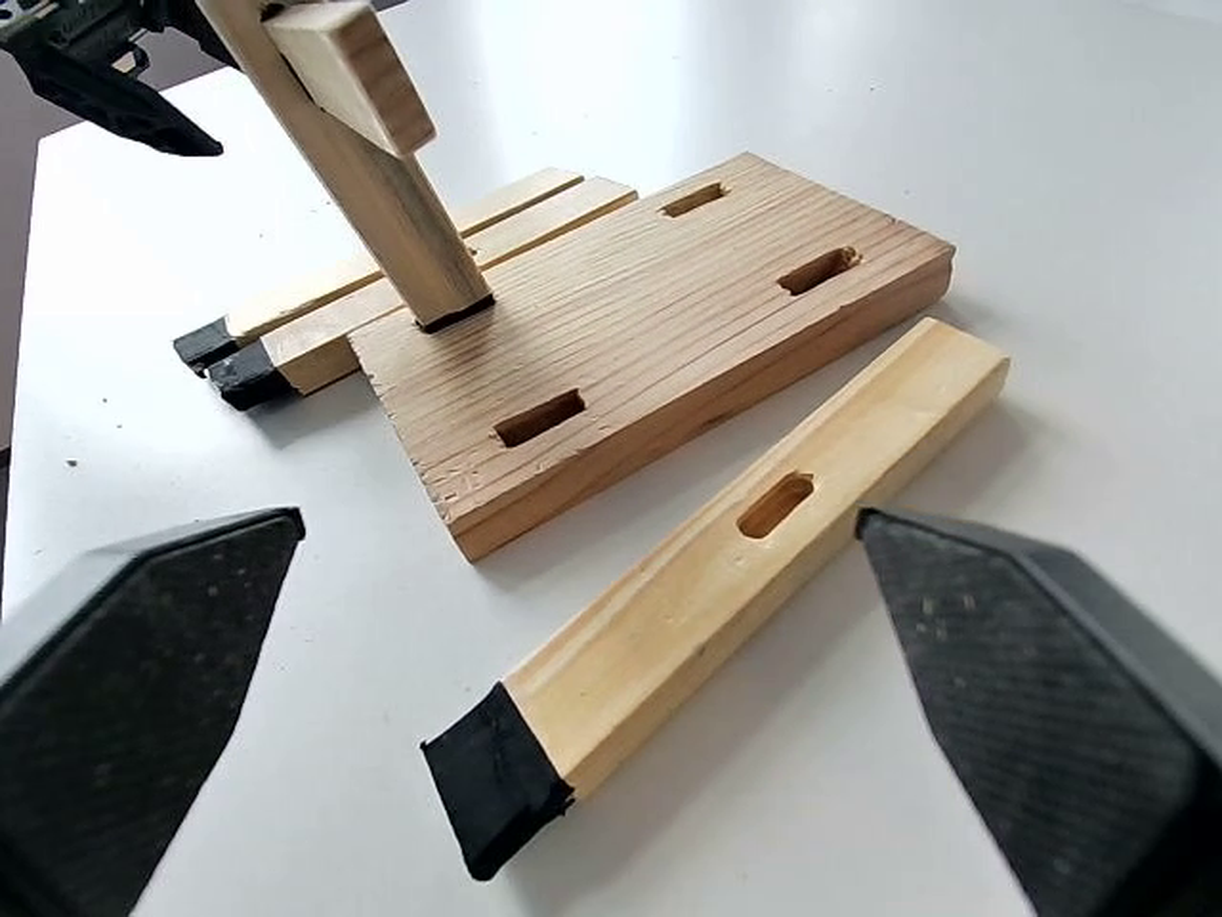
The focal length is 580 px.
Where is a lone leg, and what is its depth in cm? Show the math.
Location: (747, 553)
Endpoints: (449, 819), (997, 352)
Apparent size = √((997 - 449)² + (819 - 352)²) = 720 px
Actual size ≈ 22.2 cm
Distance from the camera = focal length × actual size / apparent size = 580 × 22.2 / 720 = 17.9 cm
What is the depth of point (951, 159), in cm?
31.1
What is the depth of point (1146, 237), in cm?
25.0
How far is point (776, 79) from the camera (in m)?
0.41
